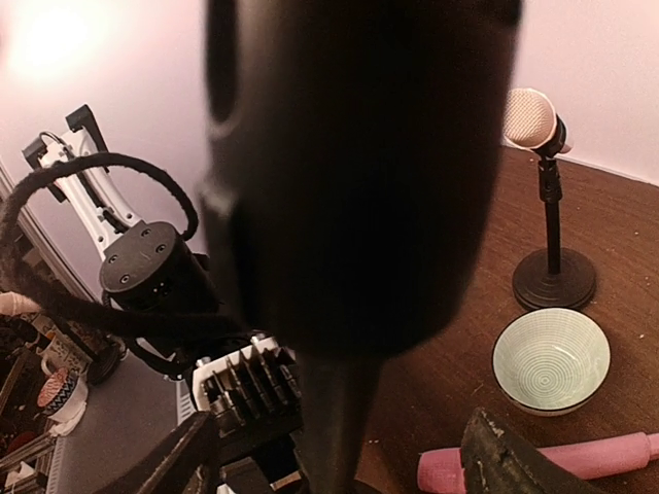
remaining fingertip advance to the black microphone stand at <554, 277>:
0.256 m
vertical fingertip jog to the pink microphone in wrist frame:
0.143 m down
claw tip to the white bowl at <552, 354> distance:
0.293 m
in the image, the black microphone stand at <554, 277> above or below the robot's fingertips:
above
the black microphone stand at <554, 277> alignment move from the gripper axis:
0.263 m right, 0.095 m down
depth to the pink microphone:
0.184 m
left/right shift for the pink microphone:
0.210 m right
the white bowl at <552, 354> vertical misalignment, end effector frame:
0.127 m down
